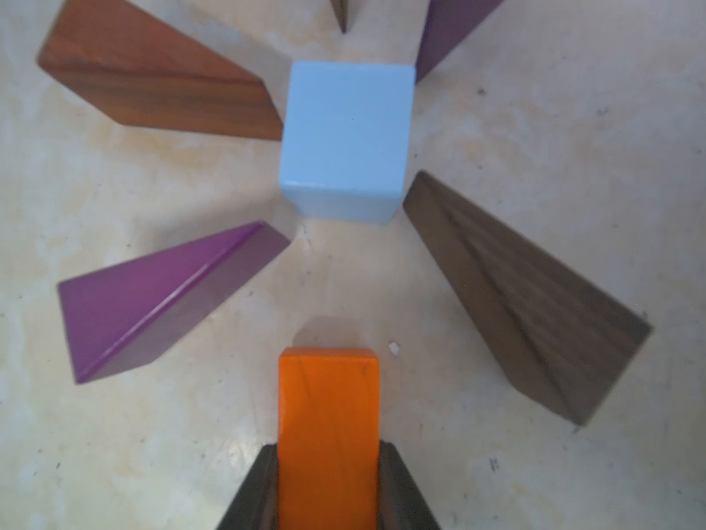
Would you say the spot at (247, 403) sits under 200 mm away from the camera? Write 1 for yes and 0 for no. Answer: 1
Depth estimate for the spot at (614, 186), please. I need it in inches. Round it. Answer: 4
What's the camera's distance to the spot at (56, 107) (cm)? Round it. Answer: 11
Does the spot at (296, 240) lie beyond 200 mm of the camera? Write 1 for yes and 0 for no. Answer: 0
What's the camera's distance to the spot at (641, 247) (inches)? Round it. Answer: 4
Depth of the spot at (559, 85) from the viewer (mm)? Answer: 101
